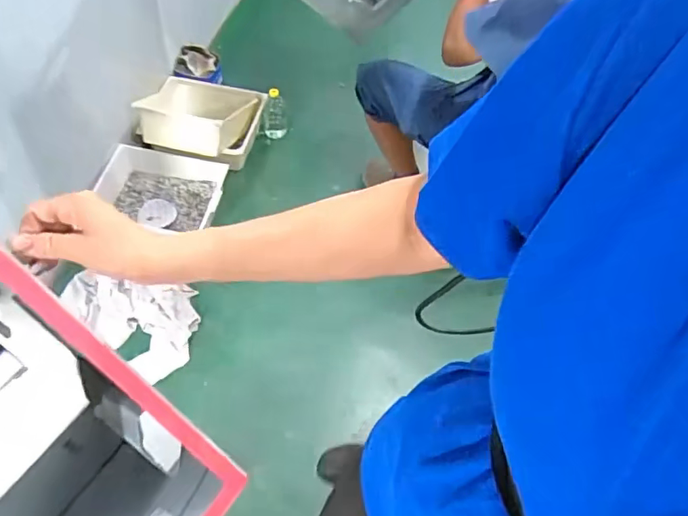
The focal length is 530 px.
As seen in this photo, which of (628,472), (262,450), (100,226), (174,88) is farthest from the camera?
(174,88)

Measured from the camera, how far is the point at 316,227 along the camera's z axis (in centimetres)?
41.9

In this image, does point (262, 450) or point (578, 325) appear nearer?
point (578, 325)

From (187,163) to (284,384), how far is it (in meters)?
0.743

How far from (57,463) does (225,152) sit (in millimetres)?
1101

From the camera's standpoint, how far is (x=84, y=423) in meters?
0.682

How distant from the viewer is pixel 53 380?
2.160ft

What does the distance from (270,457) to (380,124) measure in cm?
89.2

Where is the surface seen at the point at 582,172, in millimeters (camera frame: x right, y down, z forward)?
(97, -35, 225)

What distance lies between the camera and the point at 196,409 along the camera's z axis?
131.8 cm

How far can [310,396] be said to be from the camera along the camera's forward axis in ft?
4.480

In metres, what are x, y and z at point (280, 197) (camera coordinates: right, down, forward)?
(-0.212, -0.199, 1.737)

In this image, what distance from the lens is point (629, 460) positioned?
0.207 m

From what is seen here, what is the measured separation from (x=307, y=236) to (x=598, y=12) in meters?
0.251

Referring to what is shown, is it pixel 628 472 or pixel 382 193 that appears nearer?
pixel 628 472

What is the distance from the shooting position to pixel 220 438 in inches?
51.51

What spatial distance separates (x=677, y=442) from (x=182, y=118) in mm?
1467

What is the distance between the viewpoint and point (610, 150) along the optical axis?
21.4 centimetres

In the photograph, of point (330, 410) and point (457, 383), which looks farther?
point (330, 410)

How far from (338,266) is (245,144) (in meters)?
1.292

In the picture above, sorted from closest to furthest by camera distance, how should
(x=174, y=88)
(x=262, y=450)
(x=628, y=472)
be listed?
(x=628, y=472) < (x=262, y=450) < (x=174, y=88)

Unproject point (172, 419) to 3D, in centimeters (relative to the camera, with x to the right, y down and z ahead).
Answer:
(-14.8, 13.9, 44.8)

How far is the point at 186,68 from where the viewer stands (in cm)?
178.8
